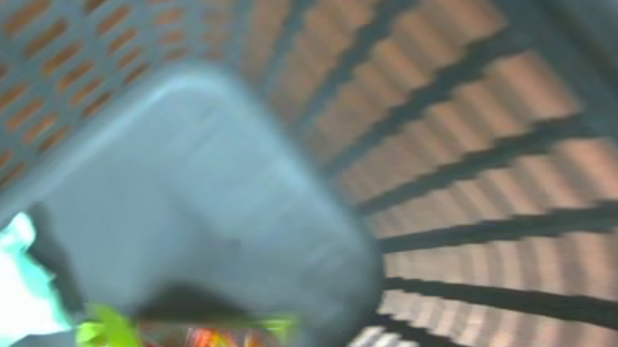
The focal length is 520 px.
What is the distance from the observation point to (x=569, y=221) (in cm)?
20.0

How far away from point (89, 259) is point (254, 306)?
4.66 inches

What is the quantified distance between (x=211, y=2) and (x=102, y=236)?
17.1 cm

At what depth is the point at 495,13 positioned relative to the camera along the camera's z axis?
0.170 meters

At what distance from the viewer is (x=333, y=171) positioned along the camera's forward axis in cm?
34.5

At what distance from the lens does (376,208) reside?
330mm

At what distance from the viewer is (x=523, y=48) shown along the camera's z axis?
0.561 feet

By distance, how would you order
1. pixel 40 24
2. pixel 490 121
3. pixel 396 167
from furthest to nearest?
pixel 396 167, pixel 40 24, pixel 490 121

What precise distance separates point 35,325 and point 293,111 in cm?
21.2

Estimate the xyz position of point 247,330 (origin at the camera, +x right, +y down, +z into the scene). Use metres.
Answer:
(-0.042, 0.108, 0.345)

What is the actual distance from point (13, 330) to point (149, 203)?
0.119 meters

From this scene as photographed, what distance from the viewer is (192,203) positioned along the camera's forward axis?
35.4 centimetres

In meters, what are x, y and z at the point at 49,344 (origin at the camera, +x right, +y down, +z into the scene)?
(-0.174, 0.115, 0.321)

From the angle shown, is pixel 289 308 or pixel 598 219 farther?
pixel 289 308

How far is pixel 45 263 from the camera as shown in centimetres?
32.8

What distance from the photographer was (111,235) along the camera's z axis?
0.340m

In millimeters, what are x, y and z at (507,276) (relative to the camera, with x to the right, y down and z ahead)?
(88, 47, 241)

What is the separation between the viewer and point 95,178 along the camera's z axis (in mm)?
344

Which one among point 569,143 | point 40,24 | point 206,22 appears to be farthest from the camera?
point 206,22

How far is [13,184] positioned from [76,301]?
9.0cm

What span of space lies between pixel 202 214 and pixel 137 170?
0.055 metres

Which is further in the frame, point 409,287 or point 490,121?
point 409,287
